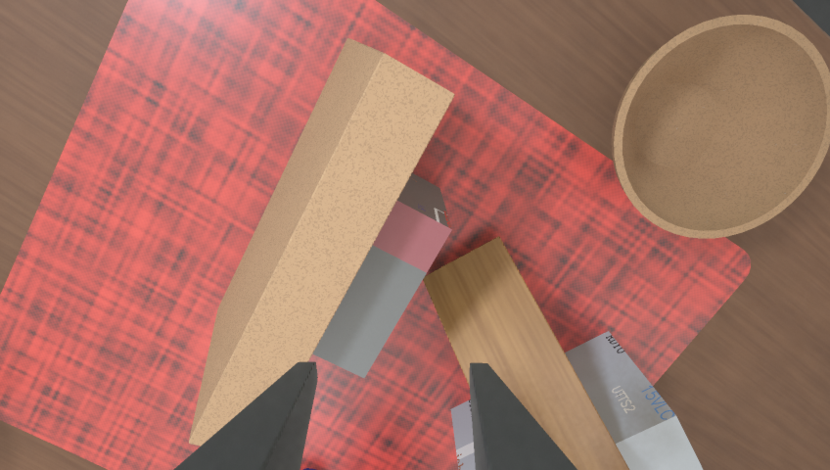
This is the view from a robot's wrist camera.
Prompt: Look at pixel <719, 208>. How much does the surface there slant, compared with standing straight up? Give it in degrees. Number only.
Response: 26

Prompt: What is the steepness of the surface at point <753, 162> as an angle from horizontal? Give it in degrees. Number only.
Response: 59

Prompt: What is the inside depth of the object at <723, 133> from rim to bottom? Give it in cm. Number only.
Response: 4.5

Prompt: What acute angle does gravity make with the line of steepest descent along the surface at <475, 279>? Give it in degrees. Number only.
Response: 44

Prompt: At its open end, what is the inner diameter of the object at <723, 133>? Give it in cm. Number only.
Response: 9.5

